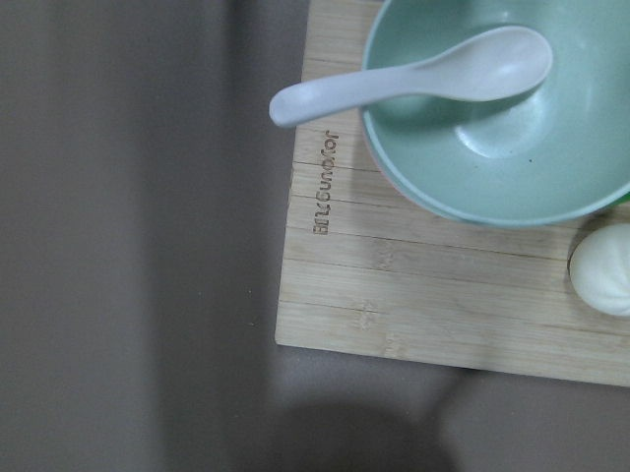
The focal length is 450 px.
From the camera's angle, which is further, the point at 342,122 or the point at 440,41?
the point at 342,122

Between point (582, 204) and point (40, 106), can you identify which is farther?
point (40, 106)

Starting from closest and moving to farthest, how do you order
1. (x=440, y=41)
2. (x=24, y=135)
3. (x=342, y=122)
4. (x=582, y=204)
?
1. (x=582, y=204)
2. (x=440, y=41)
3. (x=342, y=122)
4. (x=24, y=135)

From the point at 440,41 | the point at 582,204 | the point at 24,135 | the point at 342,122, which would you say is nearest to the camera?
the point at 582,204

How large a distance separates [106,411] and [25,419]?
69 millimetres

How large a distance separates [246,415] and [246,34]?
0.916ft

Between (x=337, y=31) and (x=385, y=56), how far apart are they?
0.286 ft

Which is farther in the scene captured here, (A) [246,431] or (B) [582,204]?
(A) [246,431]

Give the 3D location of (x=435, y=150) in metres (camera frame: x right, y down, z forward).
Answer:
(0.066, -0.046, 0.252)

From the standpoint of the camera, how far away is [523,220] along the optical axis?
199 millimetres

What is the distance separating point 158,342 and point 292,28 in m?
0.248

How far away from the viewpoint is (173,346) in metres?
0.346

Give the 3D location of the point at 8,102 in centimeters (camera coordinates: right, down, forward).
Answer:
(-22.2, -9.5, 32.6)

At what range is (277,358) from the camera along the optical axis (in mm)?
343

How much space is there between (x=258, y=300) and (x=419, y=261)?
121 mm

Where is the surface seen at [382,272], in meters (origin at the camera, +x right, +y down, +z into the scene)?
(0.047, 0.027, 0.325)

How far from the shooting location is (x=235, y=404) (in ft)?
1.149

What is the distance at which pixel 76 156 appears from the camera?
32.9 cm

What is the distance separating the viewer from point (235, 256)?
0.333 meters

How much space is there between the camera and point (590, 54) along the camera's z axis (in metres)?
0.232

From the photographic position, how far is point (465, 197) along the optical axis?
235mm

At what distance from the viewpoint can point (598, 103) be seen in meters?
0.230

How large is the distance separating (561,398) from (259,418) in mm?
227
